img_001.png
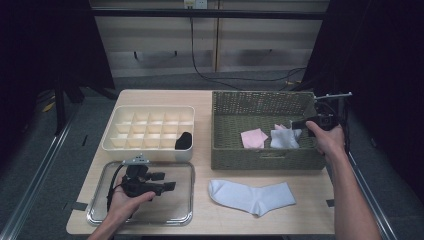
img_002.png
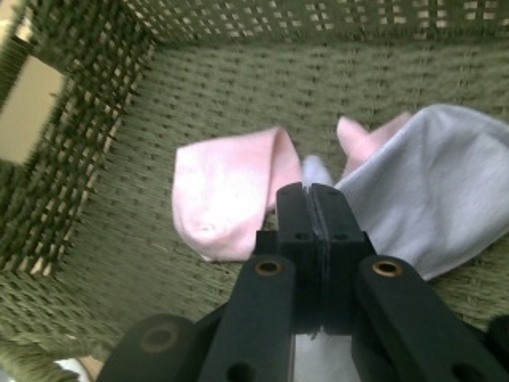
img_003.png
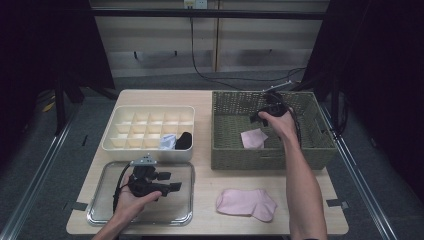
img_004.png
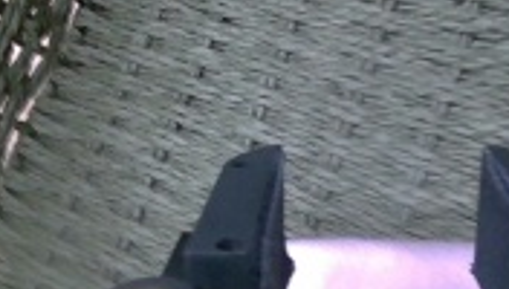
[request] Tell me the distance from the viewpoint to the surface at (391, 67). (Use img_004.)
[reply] 0.182 m
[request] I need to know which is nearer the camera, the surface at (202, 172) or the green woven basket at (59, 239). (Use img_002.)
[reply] The surface at (202, 172)
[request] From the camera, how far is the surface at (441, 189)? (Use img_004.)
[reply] 0.169 m
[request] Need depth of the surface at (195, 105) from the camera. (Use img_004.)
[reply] 0.209 m
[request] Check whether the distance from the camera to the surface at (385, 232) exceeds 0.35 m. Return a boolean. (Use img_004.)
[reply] False
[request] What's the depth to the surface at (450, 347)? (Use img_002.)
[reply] 0.049 m
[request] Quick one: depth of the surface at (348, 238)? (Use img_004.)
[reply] 0.160 m
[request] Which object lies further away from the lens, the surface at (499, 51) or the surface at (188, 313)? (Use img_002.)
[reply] The surface at (188, 313)
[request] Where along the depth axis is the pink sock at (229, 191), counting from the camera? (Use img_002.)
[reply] 0.242 m
